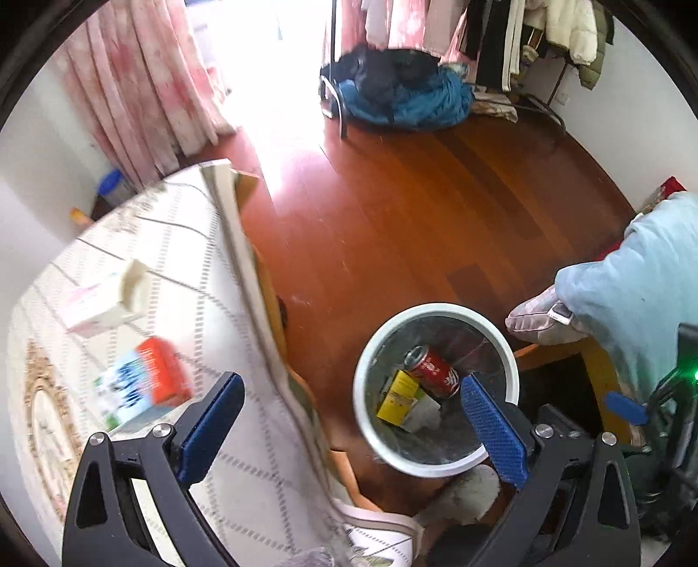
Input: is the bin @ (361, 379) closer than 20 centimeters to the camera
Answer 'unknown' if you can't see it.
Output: no
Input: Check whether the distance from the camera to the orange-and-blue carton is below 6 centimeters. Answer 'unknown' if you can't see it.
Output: no
